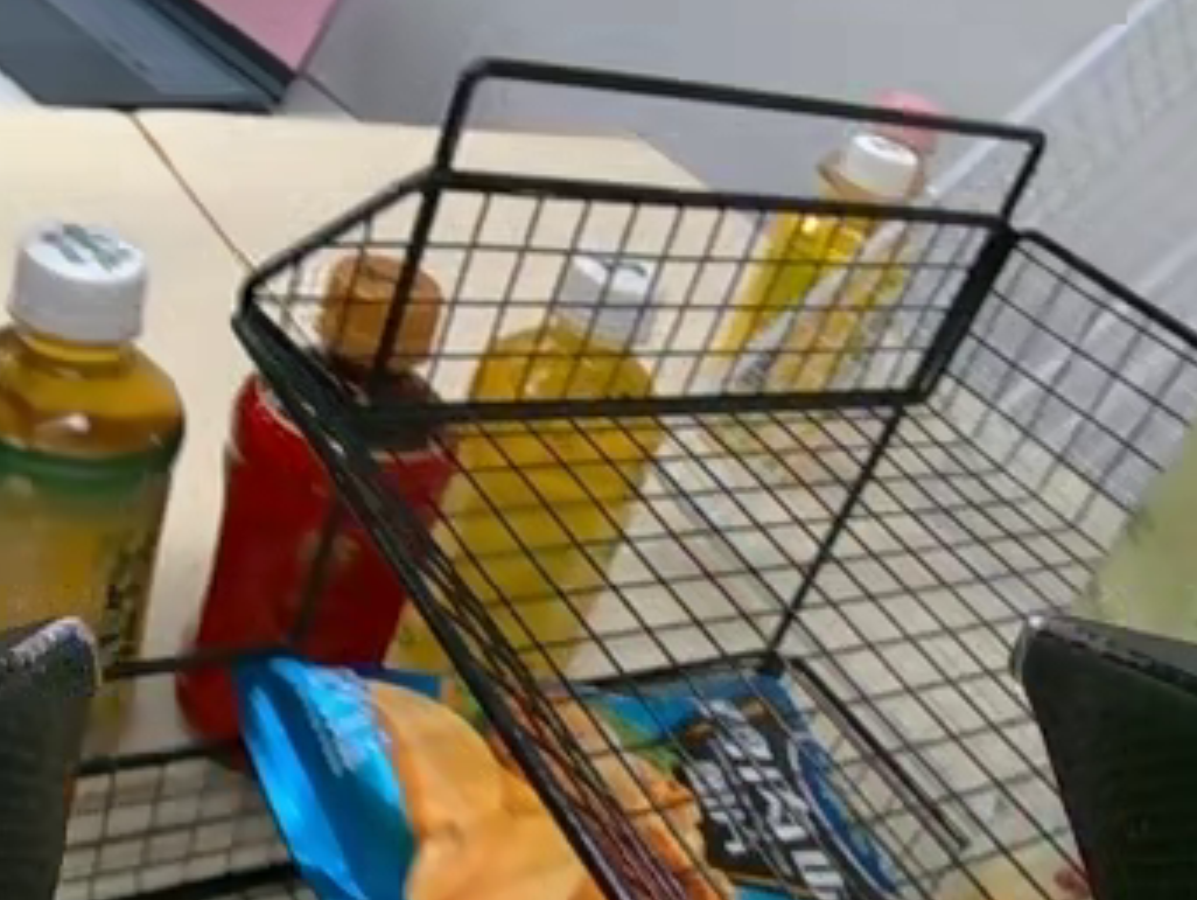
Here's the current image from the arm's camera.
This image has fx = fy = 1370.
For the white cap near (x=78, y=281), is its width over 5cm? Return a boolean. false
